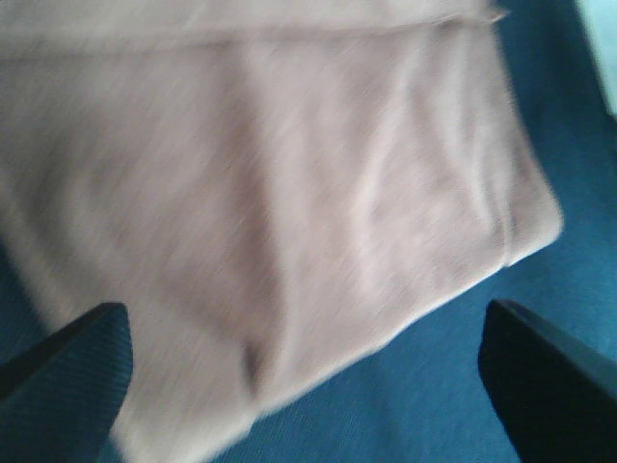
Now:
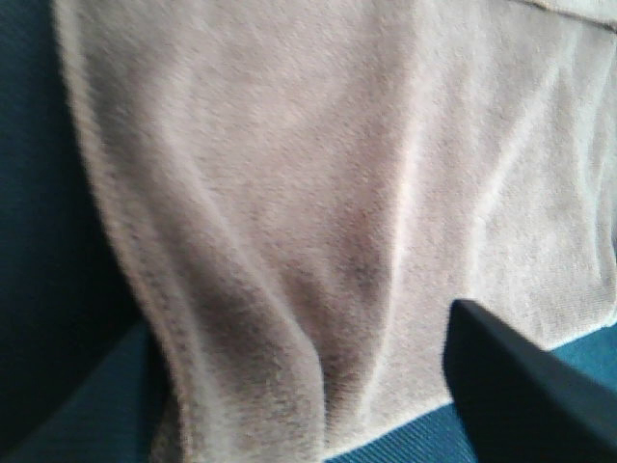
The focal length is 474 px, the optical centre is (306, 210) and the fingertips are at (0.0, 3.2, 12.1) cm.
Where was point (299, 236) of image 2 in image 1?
[199, 269]
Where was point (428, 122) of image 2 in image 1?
[293, 153]
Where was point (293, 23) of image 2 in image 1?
[162, 114]
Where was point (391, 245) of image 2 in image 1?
[282, 252]
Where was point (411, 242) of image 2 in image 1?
[300, 244]
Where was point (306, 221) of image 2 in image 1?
[202, 257]
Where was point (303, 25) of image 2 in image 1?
[170, 113]
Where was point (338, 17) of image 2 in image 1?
[196, 101]
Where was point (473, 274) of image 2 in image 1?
[365, 255]
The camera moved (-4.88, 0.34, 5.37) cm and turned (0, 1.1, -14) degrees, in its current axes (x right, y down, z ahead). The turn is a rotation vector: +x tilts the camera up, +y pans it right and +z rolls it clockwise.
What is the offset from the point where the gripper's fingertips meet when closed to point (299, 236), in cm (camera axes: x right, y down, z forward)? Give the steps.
Same point in image 1: (199, 269)
Lens distortion: small
Corrected for the turn = (199, 269) rotated by (0, -1.1, 14) degrees = (178, 240)
Parallax in x = 178 - 299 = -121 px
Pixels from centre = 178 - 306 = -128 px
Depth = (focal length × move right - pixels from centre × move ahead) / parallax = (474 × (-4.88) - (-128) × 5.37) / (-121) = (-2313.12 - (-687.36)) / (-121) = -1625.76 / (-121) = 13.4 cm
Right of the camera = (x - centre x) × depth / focal length = (299 - 306) × 13.4 / 474 = -0.2 cm
Down from the camera = (y - centre y) × depth / focal length = (236 - 210) × 13.4 / 474 = 0.7 cm
From the fingertips = (right, down, depth) - fingertips = (-0.2, 0.7, 13.4) - (0.0, 3.2, 12.1) = (-0.2, -2.5, 1.3) cm
If I closed now, would that point be between the fingertips? no
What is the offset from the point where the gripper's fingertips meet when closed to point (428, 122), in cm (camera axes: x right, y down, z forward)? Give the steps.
Same point in image 1: (293, 153)
Lens distortion: small
Corrected for the turn = (293, 153) rotated by (0, -1.1, 14) degrees = (298, 150)
Parallax in x = 298 - 428 = -130 px
Pixels from centre = 298 - 306 = -8 px
Depth = (focal length × move right - pixels from centre × move ahead) / parallax = (474 × (-4.88) - (-8) × 5.37) / (-130) = (-2313.12 - (-42.96)) / (-130) = -2270.16 / (-130) = 17.5 cm
Right of the camera = (x - centre x) × depth / focal length = (428 - 306) × 17.5 / 474 = 4.5 cm
Down from the camera = (y - centre y) × depth / focal length = (122 - 210) × 17.5 / 474 = -3.2 cm
From the fingertips = (right, down, depth) - fingertips = (4.5, -3.2, 17.5) - (0.0, 3.2, 12.1) = (4.5, -6.4, 5.4) cm
If I closed now, would that point be between the fingertips? no
